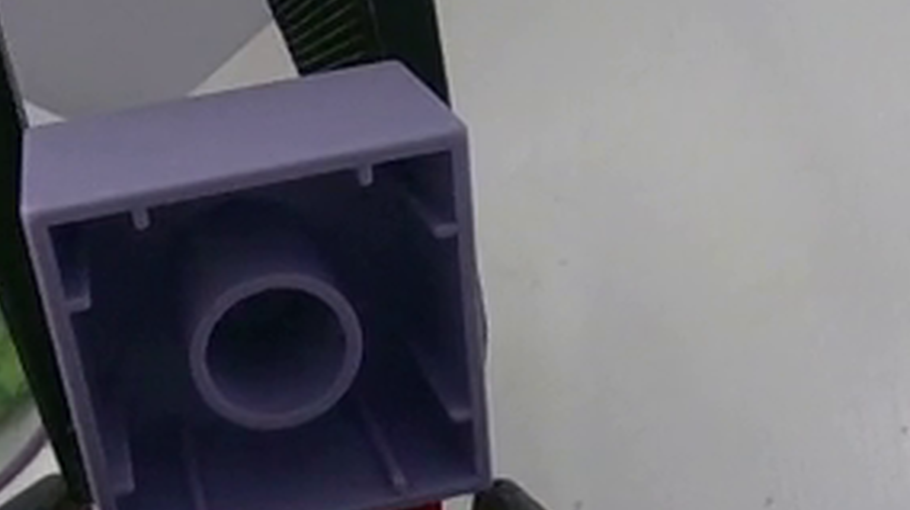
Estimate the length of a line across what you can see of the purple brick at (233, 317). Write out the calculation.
Real size ≈ 3.0 cm
Endpoints: (60, 353), (472, 270)
Size in the image = √((472 − 60)² + (353 − 270)²) = 420 px
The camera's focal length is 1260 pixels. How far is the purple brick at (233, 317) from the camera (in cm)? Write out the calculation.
Distance from the camera = focal length × real size ÷ size in the image = 1260 × 3.0 ÷ 420 = 9.0 cm
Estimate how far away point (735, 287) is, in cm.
46.7
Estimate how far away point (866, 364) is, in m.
0.41
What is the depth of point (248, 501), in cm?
9.9
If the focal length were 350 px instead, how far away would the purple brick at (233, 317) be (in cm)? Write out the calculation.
Distance from the camera = focal length × real size ÷ size in the image = 350 × 3.0 ÷ 420 = 2.5 cm
